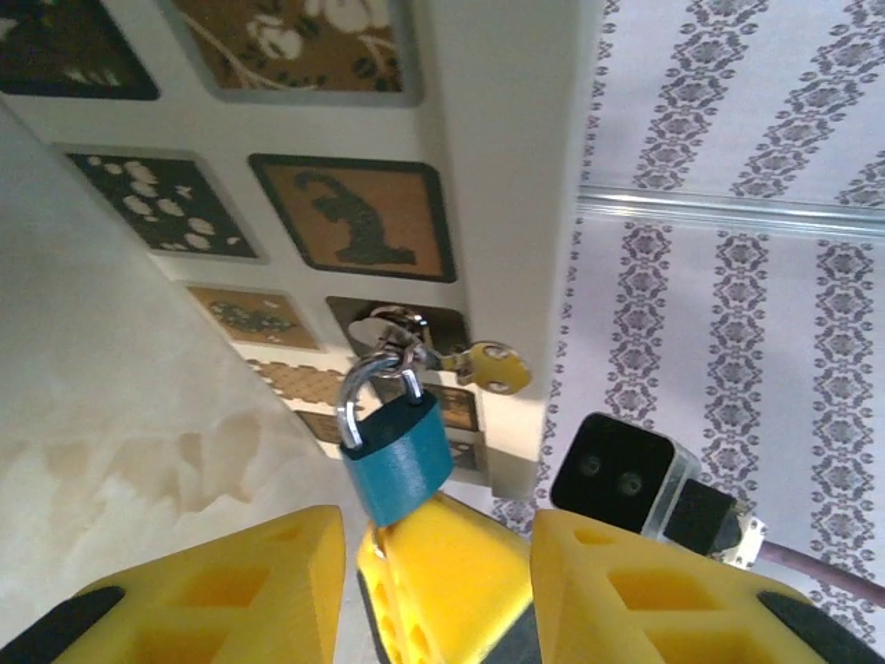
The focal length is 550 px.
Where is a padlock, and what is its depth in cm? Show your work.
Position in the image: (397, 455)
Edges: (343, 455), (440, 415)
Apparent span = sqrt((440 - 343)^2 + (455 - 415)^2) = 105 px
Actual span: about 2.4 cm
Distance = focal length * actual span / apparent span = 550 * 2.4 / 105 = 12.6 cm
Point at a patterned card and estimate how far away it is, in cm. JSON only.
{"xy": [385, 222], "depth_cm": 8.5}
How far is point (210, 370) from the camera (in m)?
0.139
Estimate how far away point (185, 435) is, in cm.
13.3
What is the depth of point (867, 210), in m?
0.760
